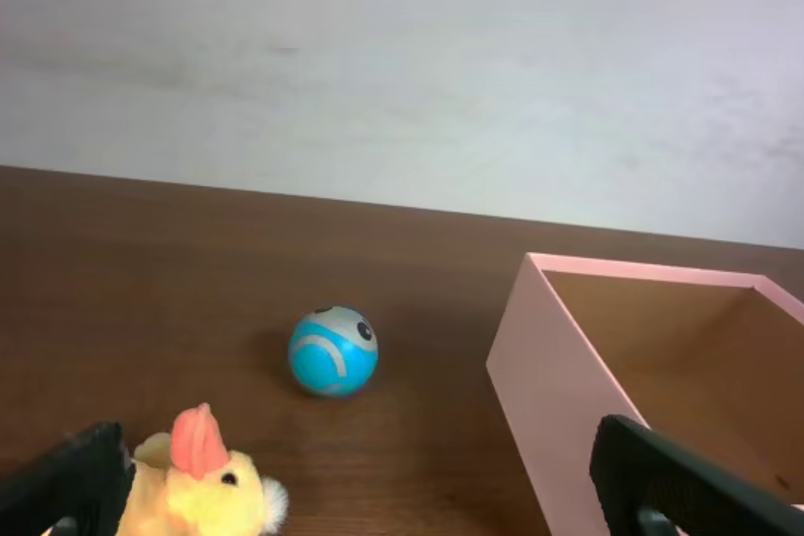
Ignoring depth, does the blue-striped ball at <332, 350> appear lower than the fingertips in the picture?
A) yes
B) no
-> B
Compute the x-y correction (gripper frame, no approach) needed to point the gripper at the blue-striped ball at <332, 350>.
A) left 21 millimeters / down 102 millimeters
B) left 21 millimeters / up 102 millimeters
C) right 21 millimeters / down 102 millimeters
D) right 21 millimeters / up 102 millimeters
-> A
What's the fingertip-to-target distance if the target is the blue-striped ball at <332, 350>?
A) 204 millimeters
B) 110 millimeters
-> A
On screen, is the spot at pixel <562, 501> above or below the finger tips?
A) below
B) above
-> A
